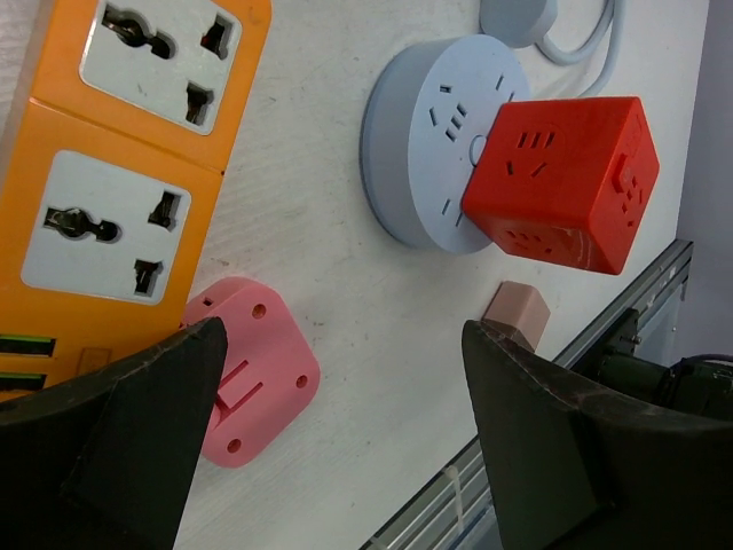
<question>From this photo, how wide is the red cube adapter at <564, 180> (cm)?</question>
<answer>8.0</answer>
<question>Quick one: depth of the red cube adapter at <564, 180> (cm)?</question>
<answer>18.1</answer>
